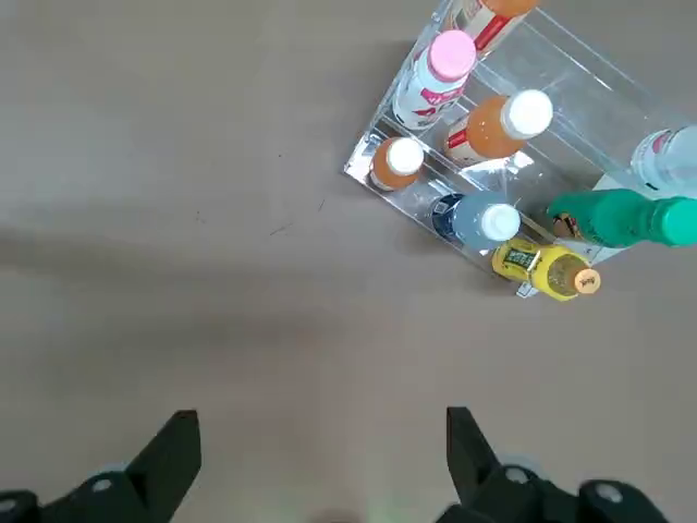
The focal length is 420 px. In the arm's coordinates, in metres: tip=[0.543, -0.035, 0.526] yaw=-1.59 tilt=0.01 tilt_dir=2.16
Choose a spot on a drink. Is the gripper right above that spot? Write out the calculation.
Drink: at (494, 131)
Spot straight below the gripper: (347, 258)
Error right in the image ≈ 0.143 m
Error up in the image ≈ 0.148 m
Image right, in the arm's axes = (cos(yaw), sin(yaw)) = (cos(-1.59), sin(-1.59)) = (-0.019, -1.000)
Image up, in the arm's axes = (-sin(yaw), cos(yaw)) = (1.000, -0.019)
Move = error right × image right + error up × image up = 0.143 × (-0.019, -1.000) + 0.148 × (1.000, -0.019) = (0.145, -0.146) m
Target = tip + move = (0.543, -0.035) + (0.145, -0.146) = (0.688, -0.181) m
Distance to move = √(0.145² + (-0.146)²) = 0.206 m
Lined up (within 0.02 m)? 0.206 ≥ 0.02, so no
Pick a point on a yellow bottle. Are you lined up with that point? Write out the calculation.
Yellow bottle: at (560, 272)
Spot straight below the gripper: (347, 258)
Error right in the image ≈ 0.249 m
Error up in the image ≈ 0.003 m
Image right, in the arm's axes = (cos(yaw), sin(yaw)) = (cos(-1.59), sin(-1.59)) = (-0.019, -1.000)
Image up, in the arm's axes = (-sin(yaw), cos(yaw)) = (1.000, -0.019)
Move = error right × image right + error up × image up = 0.249 × (-0.019, -1.000) + 0.003 × (1.000, -0.019) = (-0.002, -0.249) m
Target = tip + move = (0.543, -0.035) + (-0.002, -0.249) = (0.541, -0.284) m
Distance to move = √((-0.002)² + (-0.249)²) = 0.249 m
Lined up (within 0.02 m)? 0.249 ≥ 0.02, so no
